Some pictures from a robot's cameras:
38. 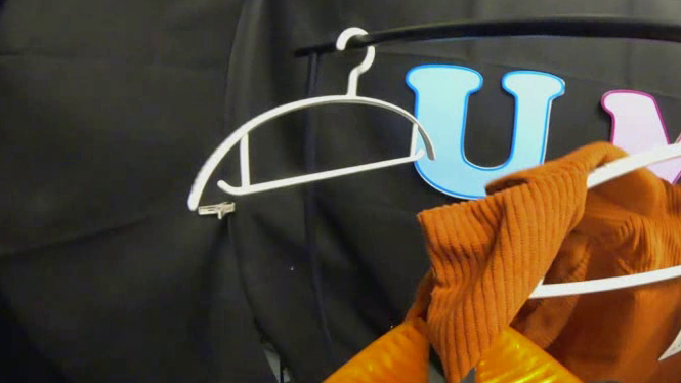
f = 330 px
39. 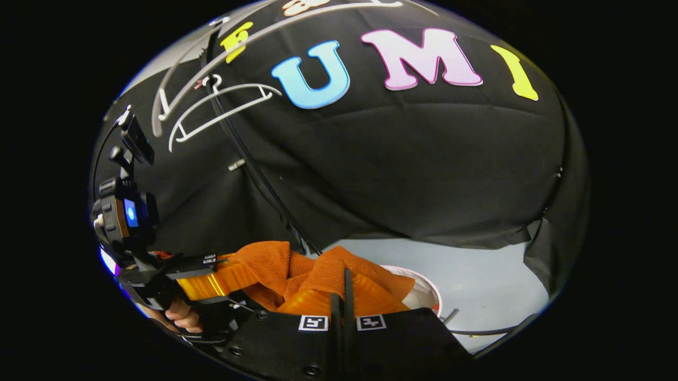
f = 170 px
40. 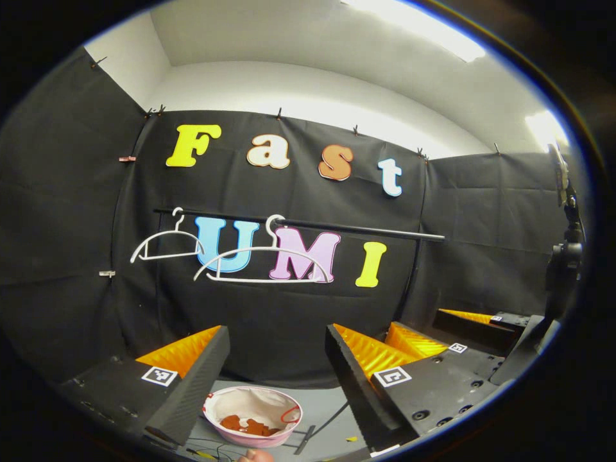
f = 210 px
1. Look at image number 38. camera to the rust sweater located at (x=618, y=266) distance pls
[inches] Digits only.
5.5
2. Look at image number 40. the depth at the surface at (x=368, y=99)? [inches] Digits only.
48.0
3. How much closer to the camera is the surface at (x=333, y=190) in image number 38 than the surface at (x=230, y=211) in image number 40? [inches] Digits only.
6.5
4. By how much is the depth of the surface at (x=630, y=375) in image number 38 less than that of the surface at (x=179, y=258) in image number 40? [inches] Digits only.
30.6
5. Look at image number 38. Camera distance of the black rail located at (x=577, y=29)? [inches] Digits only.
6.2
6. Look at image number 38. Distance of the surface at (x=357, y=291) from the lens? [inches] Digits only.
36.0
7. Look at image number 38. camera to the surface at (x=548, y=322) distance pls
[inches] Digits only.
6.5
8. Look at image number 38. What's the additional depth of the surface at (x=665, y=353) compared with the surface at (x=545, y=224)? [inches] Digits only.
1.4
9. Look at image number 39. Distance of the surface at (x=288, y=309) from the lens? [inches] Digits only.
3.0
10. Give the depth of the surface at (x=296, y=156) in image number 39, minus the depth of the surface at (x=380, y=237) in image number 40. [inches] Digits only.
-12.7
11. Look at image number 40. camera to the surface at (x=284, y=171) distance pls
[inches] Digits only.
42.1
